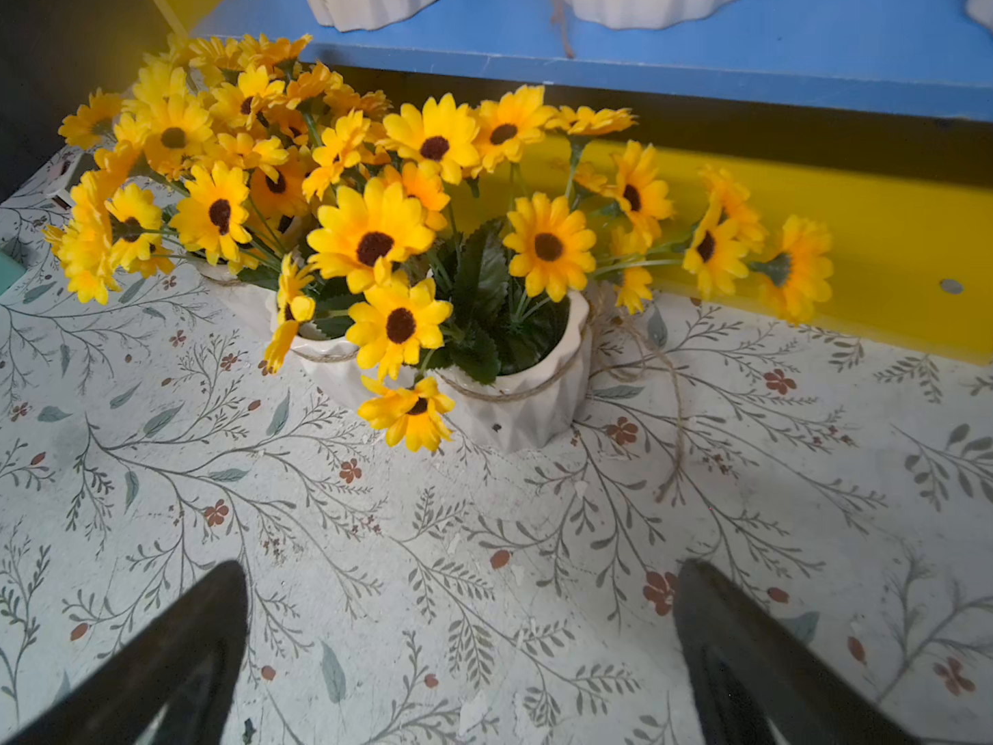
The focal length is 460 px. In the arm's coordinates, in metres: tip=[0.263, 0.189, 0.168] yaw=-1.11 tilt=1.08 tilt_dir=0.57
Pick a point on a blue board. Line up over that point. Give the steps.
Blue board: at (756, 55)
Where the gripper would land: (534, 635)
Gap right in the image ≈ 0.112 m
Gap up in the image ≈ 0.177 m
Image right, in the arm's axes = (cos(yaw), sin(yaw)) = (cos(-1.11), sin(-1.11)) = (0.445, -0.896)
Image up, in the arm's axes = (-sin(yaw), cos(yaw)) = (0.896, 0.445)
Move = gap right × image right + gap up × image up = 0.112 × (0.445, -0.896) + 0.177 × (0.896, 0.445) = (0.208, -0.022) m
New position = tip + move = (0.263, 0.189) + (0.208, -0.022) = (0.471, 0.167) m
Distance to move = √(0.208² + (-0.022)²) = 0.209 m
Lined up before moving (within 0.02 m)? 0.209 ≥ 0.02, so no
